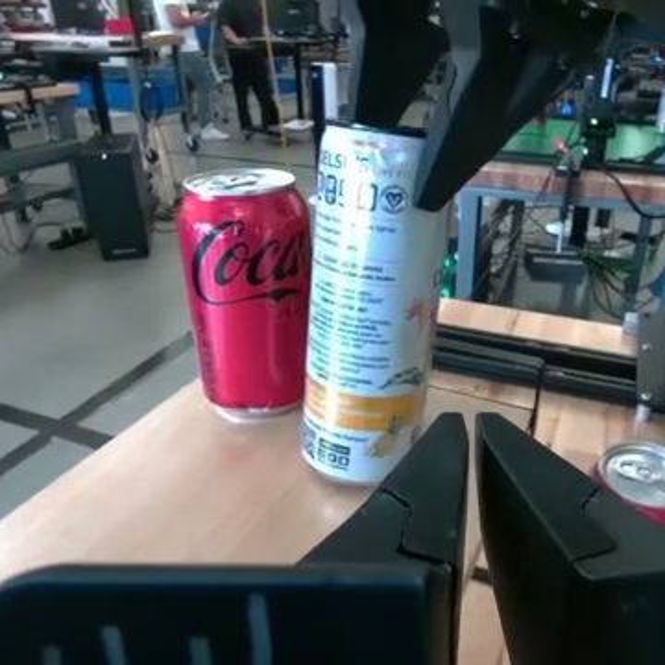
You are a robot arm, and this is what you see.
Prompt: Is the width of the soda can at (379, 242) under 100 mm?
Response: Yes.

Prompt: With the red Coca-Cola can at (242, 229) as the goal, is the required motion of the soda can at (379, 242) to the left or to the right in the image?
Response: Left.

